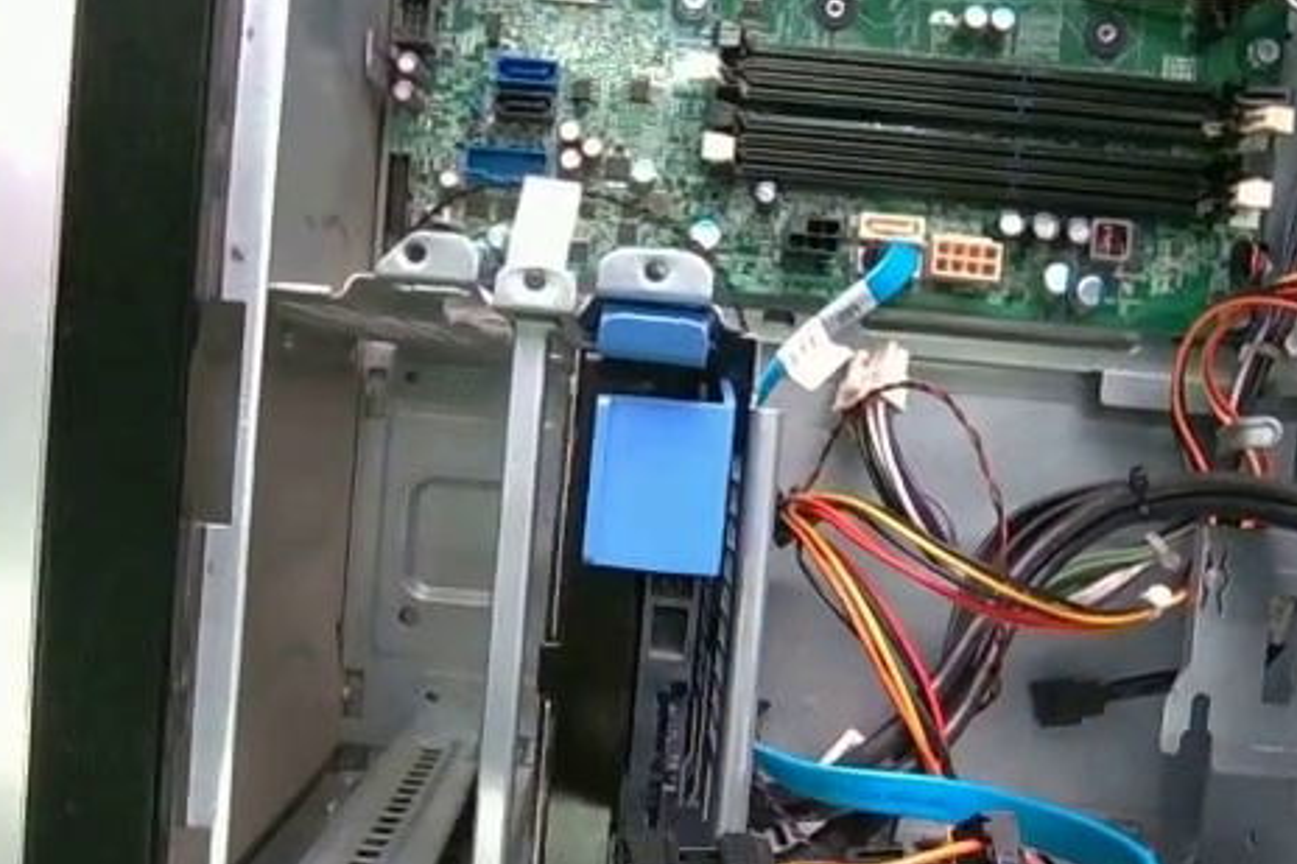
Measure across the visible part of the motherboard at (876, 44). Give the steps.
Physical size ~ 24.1 cm
Edges: (396, 30), (1285, 57)
Size in the image = sqrt((1285 - 396)**2 + (57 - 30)**2) = 889 px
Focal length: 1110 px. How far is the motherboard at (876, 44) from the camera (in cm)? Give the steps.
Distance = focal length * physical size / size in the image = 1110 * 24.1 / 889 = 30.1 cm
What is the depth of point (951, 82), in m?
0.30
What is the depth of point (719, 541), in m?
0.17
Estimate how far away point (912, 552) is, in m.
0.25
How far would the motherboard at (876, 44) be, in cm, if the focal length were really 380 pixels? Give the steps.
Distance = focal length * physical size / size in the image = 380 * 24.1 / 889 = 10.3 cm
